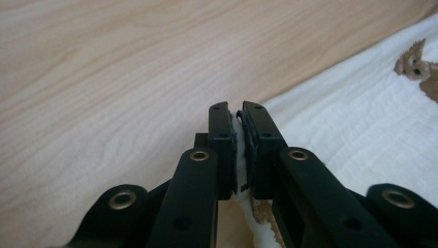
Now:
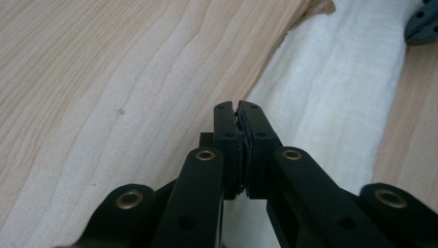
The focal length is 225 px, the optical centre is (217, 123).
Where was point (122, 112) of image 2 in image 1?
hidden
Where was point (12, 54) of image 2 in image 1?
[187, 55]
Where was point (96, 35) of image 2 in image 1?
[255, 64]
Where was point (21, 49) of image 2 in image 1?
[194, 53]
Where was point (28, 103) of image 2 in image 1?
[189, 99]
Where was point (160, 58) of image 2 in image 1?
[304, 103]
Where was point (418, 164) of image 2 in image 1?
out of view
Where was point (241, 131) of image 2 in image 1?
on the gripper
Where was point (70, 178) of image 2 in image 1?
hidden
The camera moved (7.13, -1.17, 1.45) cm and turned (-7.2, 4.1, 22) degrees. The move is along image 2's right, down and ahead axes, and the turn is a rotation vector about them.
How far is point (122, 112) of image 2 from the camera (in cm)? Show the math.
In image 1: hidden, so can't triangulate
Depth by eye ≈ 12.7 cm
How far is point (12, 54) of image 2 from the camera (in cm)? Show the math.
In image 1: (187, 55)
Lens distortion: small
With the camera's turn undone = (187, 55) rotated by (7.2, -4.1, -22) degrees = (139, 43)
Shift in x = 139 - 12 = 127 px
Pixels from centre = 139 - 217 = -78 px
Depth = (focal length · move right - pixels from centre · move ahead) / shift = (225 · 7.13 - (-78) · 1.45) / 127 = (1604.25 - (-113.1)) / 127 = 1717.35 / 127 = 13.5 cm
